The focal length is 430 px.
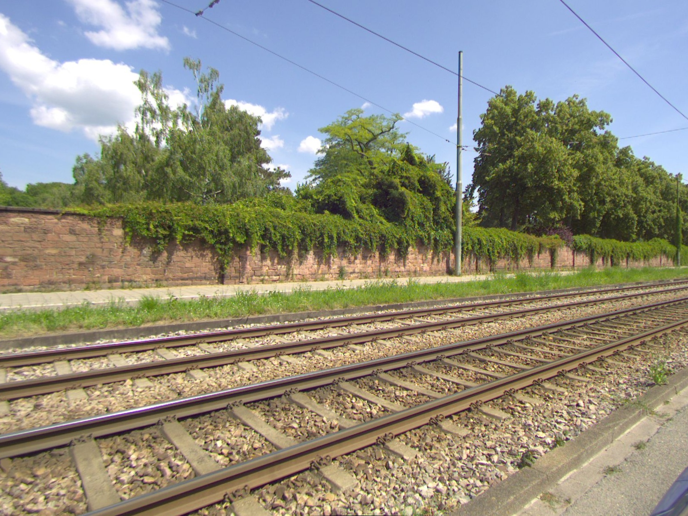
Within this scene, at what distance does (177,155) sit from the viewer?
2780 cm

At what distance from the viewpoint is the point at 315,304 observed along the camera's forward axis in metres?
10.1

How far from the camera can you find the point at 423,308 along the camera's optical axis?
10.6 metres

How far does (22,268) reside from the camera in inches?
443

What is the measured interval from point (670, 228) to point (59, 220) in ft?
276

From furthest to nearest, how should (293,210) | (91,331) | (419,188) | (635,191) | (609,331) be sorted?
(635,191) > (419,188) > (293,210) > (609,331) > (91,331)

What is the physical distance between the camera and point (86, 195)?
52851 millimetres

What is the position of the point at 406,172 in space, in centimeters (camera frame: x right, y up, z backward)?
(314, 410, -2112)

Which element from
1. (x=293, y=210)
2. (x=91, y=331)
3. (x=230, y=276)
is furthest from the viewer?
(x=293, y=210)

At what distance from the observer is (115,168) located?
40.3 m

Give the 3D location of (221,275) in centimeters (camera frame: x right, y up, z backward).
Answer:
(-408, -55, -1444)

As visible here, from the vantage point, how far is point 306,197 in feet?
61.1

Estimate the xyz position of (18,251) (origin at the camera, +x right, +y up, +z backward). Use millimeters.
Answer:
(-8252, 157, -11173)

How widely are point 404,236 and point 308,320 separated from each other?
11.4m

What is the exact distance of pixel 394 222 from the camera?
20.0 meters

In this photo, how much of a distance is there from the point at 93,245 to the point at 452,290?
34.6 ft

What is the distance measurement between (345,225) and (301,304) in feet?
27.1

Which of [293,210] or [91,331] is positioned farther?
[293,210]

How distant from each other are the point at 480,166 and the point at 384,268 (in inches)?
1184

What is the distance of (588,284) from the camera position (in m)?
18.8

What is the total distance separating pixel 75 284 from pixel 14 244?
166 cm

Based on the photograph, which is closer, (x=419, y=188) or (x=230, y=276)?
(x=230, y=276)

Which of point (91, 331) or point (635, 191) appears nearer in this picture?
point (91, 331)
